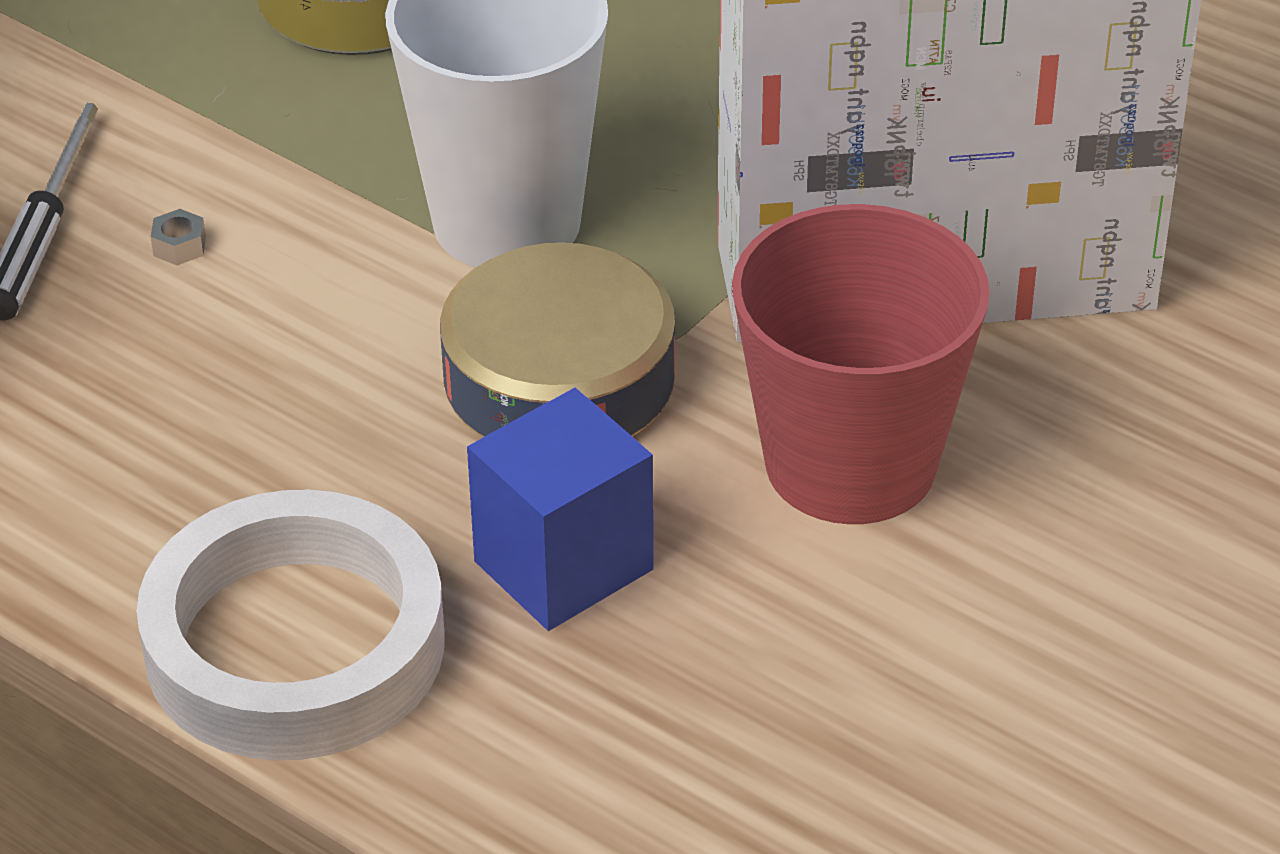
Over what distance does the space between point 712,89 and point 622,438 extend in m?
0.270

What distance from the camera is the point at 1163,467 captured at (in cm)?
111.6

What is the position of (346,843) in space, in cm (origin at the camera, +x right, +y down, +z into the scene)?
(-9.4, 13.3, 99.8)

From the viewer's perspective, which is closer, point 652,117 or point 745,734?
point 745,734

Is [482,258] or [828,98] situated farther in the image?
[482,258]

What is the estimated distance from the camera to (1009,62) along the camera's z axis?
1.086 meters

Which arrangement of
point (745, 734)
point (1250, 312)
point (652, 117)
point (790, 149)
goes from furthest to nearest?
point (652, 117) → point (1250, 312) → point (790, 149) → point (745, 734)

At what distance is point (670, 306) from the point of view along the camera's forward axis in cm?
113.2

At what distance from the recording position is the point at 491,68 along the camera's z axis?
120.3 centimetres

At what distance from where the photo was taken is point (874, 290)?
3.634ft

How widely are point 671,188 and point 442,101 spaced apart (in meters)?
0.132

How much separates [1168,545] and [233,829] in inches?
43.12

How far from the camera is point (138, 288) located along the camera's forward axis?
119.0 centimetres

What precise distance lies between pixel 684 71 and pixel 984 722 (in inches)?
14.35

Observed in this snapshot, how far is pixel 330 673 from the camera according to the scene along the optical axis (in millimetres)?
1049

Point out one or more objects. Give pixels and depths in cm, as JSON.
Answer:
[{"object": "cup", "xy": [857, 317], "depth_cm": 111.5}]

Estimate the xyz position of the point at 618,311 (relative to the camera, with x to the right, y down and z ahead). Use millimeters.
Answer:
(-8, -42, 1126)

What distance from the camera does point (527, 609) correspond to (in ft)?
3.502
